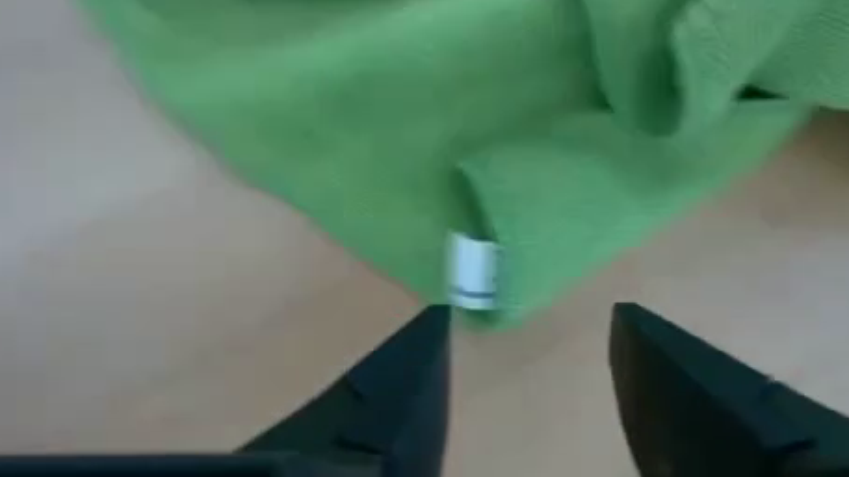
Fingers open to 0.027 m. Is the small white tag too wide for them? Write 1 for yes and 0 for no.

0

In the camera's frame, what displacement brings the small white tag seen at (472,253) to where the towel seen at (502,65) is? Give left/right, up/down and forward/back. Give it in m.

0.008 m right; 0.051 m up; 0.000 m forward

